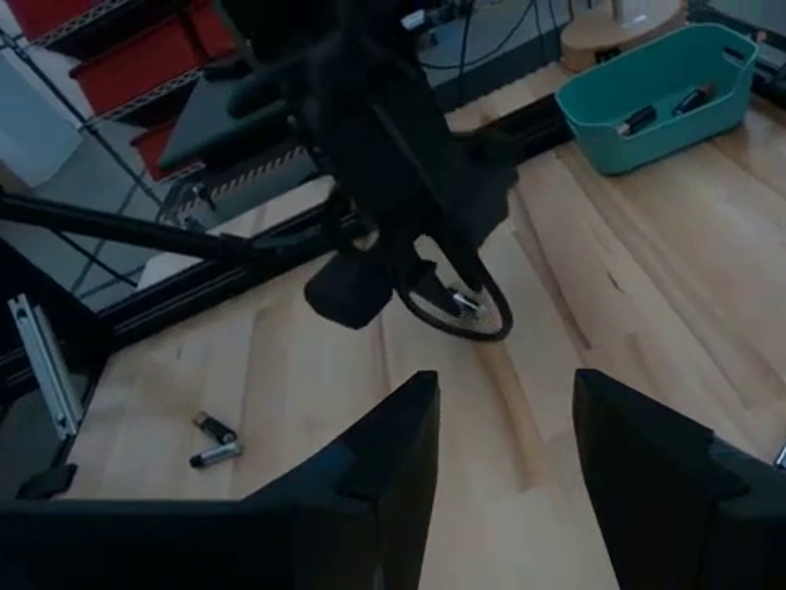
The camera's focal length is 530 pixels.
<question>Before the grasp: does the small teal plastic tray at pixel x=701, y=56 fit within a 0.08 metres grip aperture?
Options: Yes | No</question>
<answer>No</answer>
